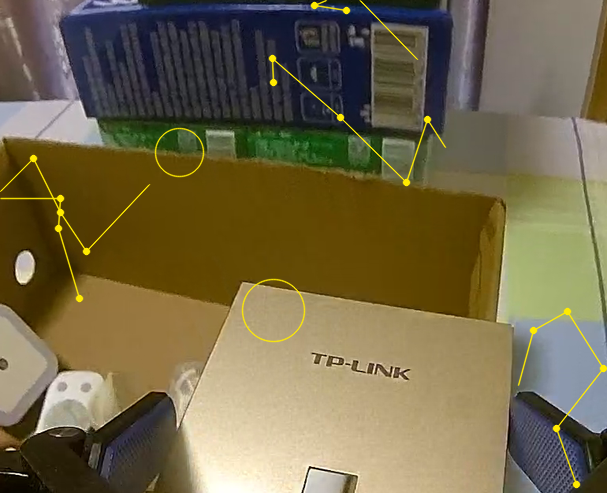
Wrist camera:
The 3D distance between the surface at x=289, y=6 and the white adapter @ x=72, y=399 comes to 11.2 inches.
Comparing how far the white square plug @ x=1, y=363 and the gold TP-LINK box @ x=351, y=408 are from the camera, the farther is the white square plug.
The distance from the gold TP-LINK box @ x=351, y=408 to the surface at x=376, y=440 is 0.4 inches.
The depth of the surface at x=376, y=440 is 5.2 inches.
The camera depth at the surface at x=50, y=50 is 61.4 inches.
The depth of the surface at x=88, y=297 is 17.2 inches.
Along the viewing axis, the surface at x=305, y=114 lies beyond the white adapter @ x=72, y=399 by 2.2 inches.
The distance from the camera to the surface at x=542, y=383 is 13.9 inches.
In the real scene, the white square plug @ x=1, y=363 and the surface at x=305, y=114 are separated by 10.5 inches, point to point.
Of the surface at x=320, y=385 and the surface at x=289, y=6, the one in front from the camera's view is the surface at x=320, y=385.
